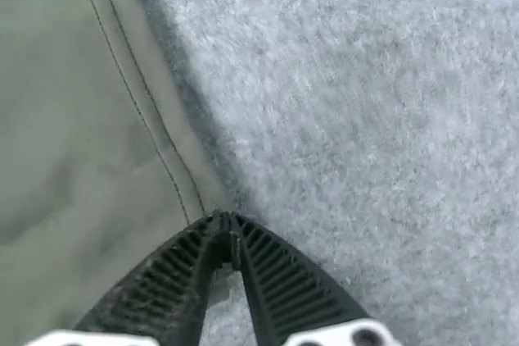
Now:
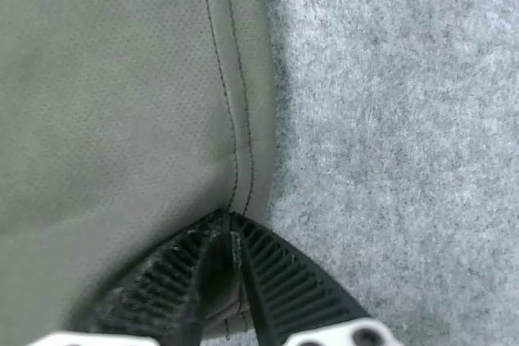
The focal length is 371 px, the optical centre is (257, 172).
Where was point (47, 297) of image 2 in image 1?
[19, 313]
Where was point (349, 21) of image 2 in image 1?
[235, 42]
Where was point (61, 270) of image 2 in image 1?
[28, 287]
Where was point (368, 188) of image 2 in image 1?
[284, 168]
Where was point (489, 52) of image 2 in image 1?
[357, 41]
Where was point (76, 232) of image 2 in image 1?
[36, 252]
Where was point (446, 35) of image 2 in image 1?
[317, 36]
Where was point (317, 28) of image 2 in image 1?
[210, 52]
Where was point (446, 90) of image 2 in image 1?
[329, 77]
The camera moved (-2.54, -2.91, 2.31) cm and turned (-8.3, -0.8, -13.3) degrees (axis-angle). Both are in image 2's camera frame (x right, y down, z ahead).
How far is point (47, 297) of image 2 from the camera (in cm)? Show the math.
In image 1: (19, 313)
Lens distortion: small
Corrected for the turn = (19, 313) rotated by (8.3, 0.8, 13.3) degrees = (15, 199)
Parallax in y = 199 - 297 = -98 px
Pixels from centre = 199 - 172 = 27 px
Depth = (focal length · move down - pixels from centre · move ahead) / parallax = (371 · (-2.91) - 27 · 2.31) / (-98) = (-1079.61 - 62.37) / (-98) = -1141.98 / (-98) = 11.7 cm
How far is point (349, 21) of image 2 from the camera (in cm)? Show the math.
In image 1: (235, 42)
Lens distortion: small
Corrected for the turn = (235, 42) rotated by (8.3, 0.8, 13.3) degrees = (278, -23)
Parallax in x = 278 - 349 = -71 px
Pixels from centre = 278 - 257 = 21 px
Depth = (focal length · move right - pixels from centre · move ahead) / parallax = (371 · (-2.54) - 21 · 2.31) / (-71) = (-942.34 - 48.51) / (-71) = -990.85 / (-71) = 14.0 cm
